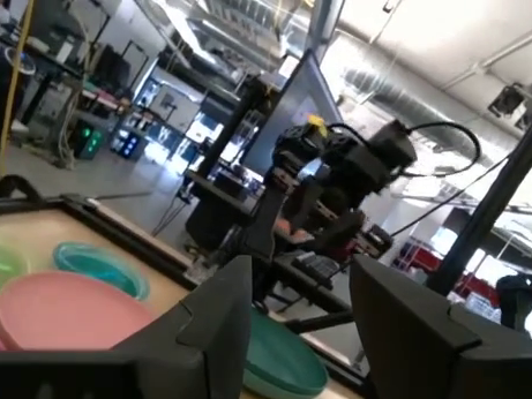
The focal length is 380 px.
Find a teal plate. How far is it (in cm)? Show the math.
Pixel: (80, 258)
Endpoints: (54, 249), (148, 285)
Apparent size = √((148 - 54)² + (285 - 249)²) = 101 px
True size ≈ 15.5 cm
Depth = focal length × true size / apparent size = 380 × 15.5 / 101 = 58.3 cm
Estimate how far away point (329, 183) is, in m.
0.487
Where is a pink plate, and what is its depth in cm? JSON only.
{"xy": [65, 311], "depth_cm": 45.4}
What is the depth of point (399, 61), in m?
3.864
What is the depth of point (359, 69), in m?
3.944
